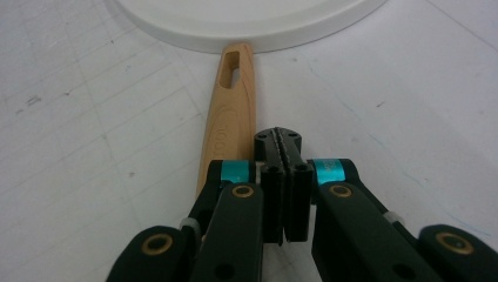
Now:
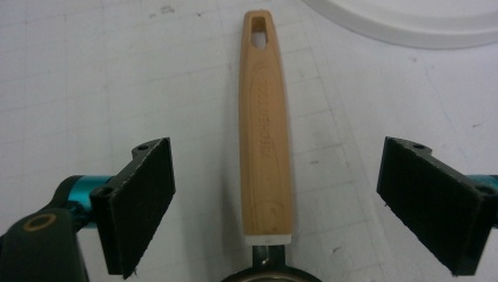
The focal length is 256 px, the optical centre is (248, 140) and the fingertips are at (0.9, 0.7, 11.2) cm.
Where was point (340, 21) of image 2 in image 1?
[208, 49]
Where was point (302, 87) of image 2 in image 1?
[184, 130]
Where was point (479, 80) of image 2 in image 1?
[367, 57]
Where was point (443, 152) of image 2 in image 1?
[355, 145]
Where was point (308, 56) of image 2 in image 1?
[183, 96]
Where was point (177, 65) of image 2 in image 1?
[50, 154]
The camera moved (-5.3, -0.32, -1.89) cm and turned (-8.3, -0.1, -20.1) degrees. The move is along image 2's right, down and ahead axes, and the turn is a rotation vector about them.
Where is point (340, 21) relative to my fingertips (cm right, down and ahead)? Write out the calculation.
Match in image 1: (208, 49)
Lens distortion: small
Corrected for the turn = (208, 49) rotated by (8.3, 0.1, 20.1) degrees = (248, -4)
Shift in x = 248 − 340 = -92 px
Pixels from centre = 248 − 248 = 0 px
Depth = (focal length × move right − pixels from centre × move ahead) / shift = (256 × (-5.3) − 0 × (-1.89)) / (-92) = (-1356.8 − 0) / (-92) = -1356.8 / (-92) = 14.7 cm
Right of the camera = (x − centre x) × depth / focal length = (340 − 248) × 14.7 / 256 = 5.3 cm
Down from the camera = (y − centre y) × depth / focal length = (21 − 140) × 14.7 / 256 = -6.8 cm
Offset = (right, down, depth) − fingertips = (5.3, -6.8, 14.7) − (0.9, 0.7, 11.2) = (4.4, -7.5, 3.5) cm
Would the fingertips close on that exact spot? no
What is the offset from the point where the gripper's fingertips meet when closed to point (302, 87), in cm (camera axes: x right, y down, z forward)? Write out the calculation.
Match in image 1: (184, 130)
Lens distortion: small
Corrected for the turn = (184, 130) rotated by (8.3, 0.1, 20.1) degrees = (197, 71)
Shift in x = 197 − 302 = -105 px
Pixels from centre = 197 − 248 = -51 px
Depth = (focal length × move right − pixels from centre × move ahead) / shift = (256 × (-5.3) − (-51) × (-1.89)) / (-105) = (-1356.8 − 96.39) / (-105) = -1453.19 / (-105) = 13.8 cm
Right of the camera = (x − centre x) × depth / focal length = (302 − 248) × 13.8 / 256 = 2.9 cm
Down from the camera = (y − centre y) × depth / focal length = (87 − 140) × 13.8 / 256 = -2.9 cm
Offset = (right, down, depth) − fingertips = (2.9, -2.9, 13.8) − (0.9, 0.7, 11.2) = (2.0, -3.6, 2.6) cm
Would the fingertips close on that exact spot? no
